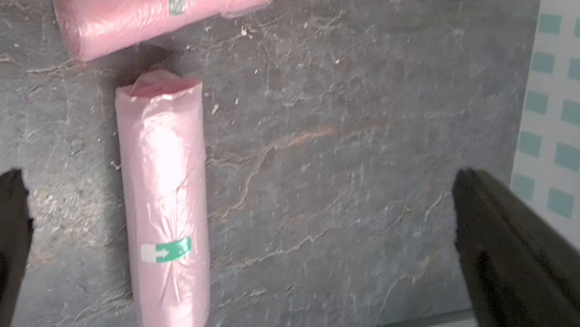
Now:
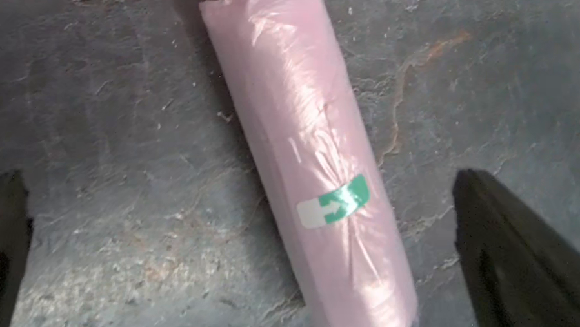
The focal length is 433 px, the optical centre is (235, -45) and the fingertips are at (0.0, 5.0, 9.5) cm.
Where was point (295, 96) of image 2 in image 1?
[159, 178]
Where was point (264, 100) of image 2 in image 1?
[138, 174]
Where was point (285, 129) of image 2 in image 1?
[146, 197]
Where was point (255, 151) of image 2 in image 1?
[126, 198]
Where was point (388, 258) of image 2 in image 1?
[191, 292]
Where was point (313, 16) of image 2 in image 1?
[189, 125]
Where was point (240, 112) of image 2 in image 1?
[123, 169]
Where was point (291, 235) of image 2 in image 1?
[134, 260]
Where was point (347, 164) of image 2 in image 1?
[181, 228]
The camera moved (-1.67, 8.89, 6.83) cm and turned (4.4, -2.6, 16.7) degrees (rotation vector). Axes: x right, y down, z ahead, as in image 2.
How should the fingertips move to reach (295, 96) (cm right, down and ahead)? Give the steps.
Same point in image 1: (159, 178)
Lens distortion: small, but non-square pixels can throw off triangulation
Estimated depth ≈ 16.3 cm
Right of the camera ≈ 2.3 cm
Down from the camera ≈ 5.0 cm
Offset = (right, down, depth) − fingertips = (2.3, 5.0, 16.3) − (0.0, 5.0, 9.5) = (2.3, 0.0, 6.8) cm
If I closed now, would that point be between the fingertips? no
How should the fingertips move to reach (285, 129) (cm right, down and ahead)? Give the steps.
Same point in image 1: (146, 197)
Lens distortion: small, but non-square pixels can throw off triangulation
Estimated depth ≈ 16.1 cm
Right of the camera ≈ 1.8 cm
Down from the camera ≈ 6.1 cm
Offset = (right, down, depth) − fingertips = (1.8, 6.1, 16.1) − (0.0, 5.0, 9.5) = (1.8, 1.1, 6.6) cm
If I closed now, would that point be between the fingertips? no
